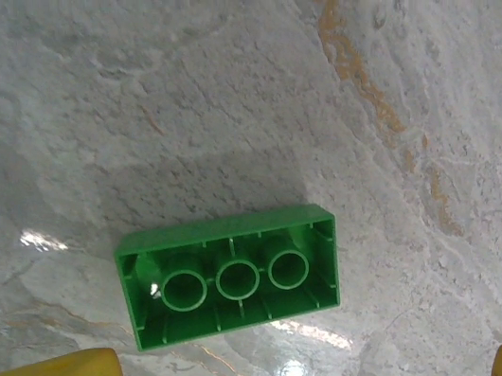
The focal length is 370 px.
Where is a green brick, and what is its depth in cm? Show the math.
Position in the image: (205, 278)
Edge pixels: (220, 219), (244, 327)
Size in pixels = sqrt((244 - 220)**2 + (327 - 219)**2) = 111 px
Physical size ~ 3.5 cm
Distance = focal length * physical size / size in pixels = 370 * 3.5 / 111 = 11.7 cm
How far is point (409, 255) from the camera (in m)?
0.15
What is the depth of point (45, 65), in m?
0.10
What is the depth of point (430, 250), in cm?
15.7
